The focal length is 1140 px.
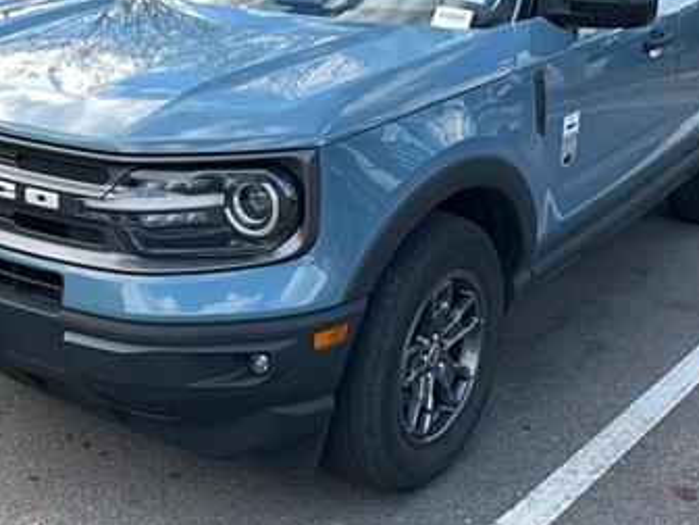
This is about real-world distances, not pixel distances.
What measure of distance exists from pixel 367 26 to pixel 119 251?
1.20 m

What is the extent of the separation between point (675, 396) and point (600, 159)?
0.87 meters

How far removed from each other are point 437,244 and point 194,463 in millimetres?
1059

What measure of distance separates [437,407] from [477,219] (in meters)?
0.59

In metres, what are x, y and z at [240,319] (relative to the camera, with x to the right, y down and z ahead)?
(-0.26, 0.14, 2.73)

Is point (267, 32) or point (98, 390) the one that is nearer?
point (98, 390)

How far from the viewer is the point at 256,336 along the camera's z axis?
2.74m

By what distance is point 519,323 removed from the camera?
15.3 ft

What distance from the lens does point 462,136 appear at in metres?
3.23

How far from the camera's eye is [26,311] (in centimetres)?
286

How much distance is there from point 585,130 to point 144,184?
1.81 metres

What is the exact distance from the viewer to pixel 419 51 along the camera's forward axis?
3256 mm

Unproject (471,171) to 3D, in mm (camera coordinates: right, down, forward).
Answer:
(344, -258, 3268)

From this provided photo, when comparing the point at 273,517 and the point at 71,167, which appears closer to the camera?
the point at 71,167

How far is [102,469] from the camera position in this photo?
11.5ft

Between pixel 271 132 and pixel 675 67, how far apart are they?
97.4 inches

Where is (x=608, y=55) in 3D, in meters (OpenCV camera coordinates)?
(0.90, -0.72, 4.02)

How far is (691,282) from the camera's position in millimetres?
5142

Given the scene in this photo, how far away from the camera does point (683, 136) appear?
497cm

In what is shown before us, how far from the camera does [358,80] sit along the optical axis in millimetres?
2990

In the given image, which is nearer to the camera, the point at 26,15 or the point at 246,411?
the point at 246,411
